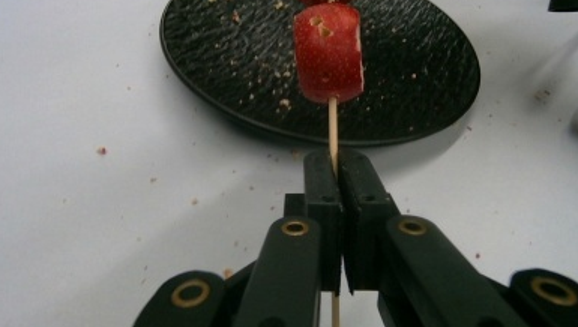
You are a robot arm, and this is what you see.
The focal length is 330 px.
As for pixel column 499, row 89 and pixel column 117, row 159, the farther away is pixel column 499, row 89.
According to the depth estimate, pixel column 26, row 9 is 23.0 centimetres from the camera.
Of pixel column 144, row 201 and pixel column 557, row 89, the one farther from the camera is pixel column 557, row 89.
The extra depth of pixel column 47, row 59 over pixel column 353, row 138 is 4.6 centimetres.
